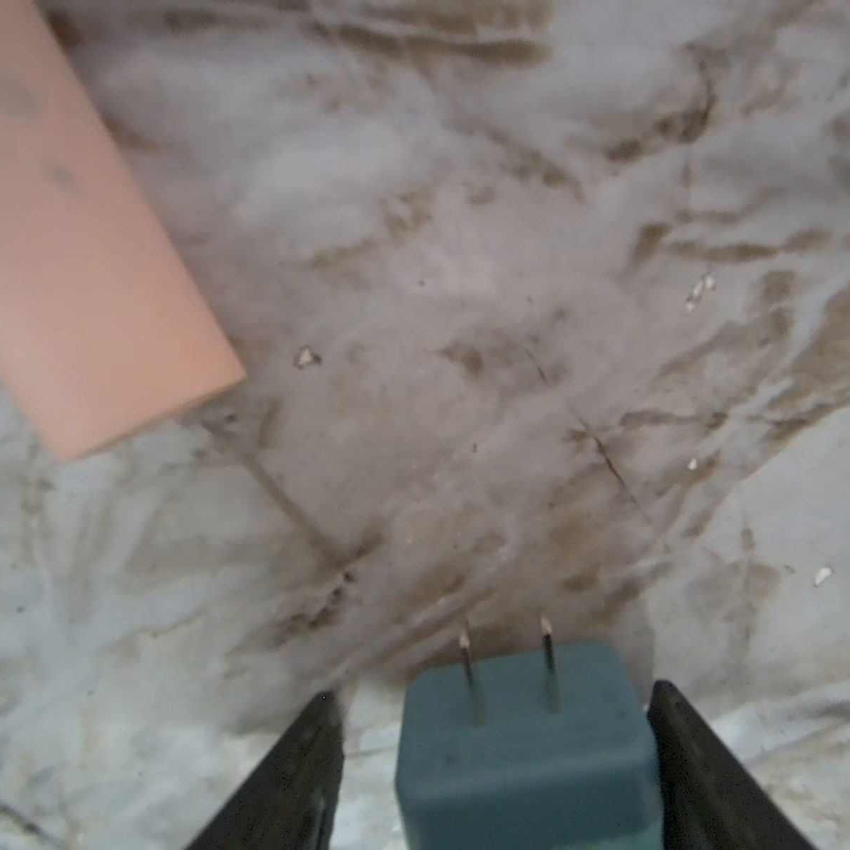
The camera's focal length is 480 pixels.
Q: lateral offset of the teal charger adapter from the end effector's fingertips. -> About 0.2 in right, I think.
